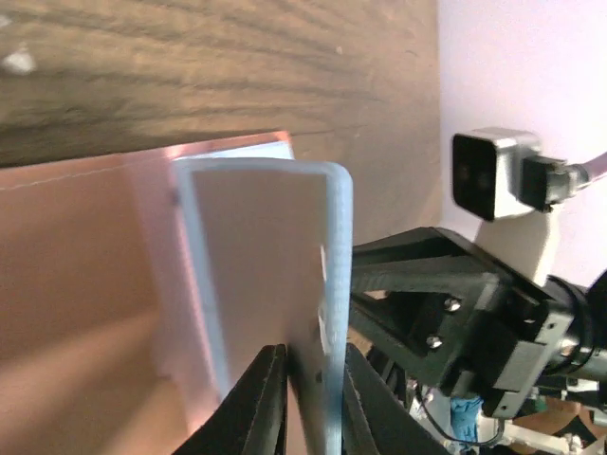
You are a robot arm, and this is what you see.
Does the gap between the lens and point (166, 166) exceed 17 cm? No
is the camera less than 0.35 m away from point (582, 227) No
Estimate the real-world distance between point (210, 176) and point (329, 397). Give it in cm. Approx. 7.0 cm
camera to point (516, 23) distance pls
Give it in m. Approx. 0.575 m
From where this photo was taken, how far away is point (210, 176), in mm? Approx. 111 mm
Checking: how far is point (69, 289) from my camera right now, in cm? Approx. 9.0 cm
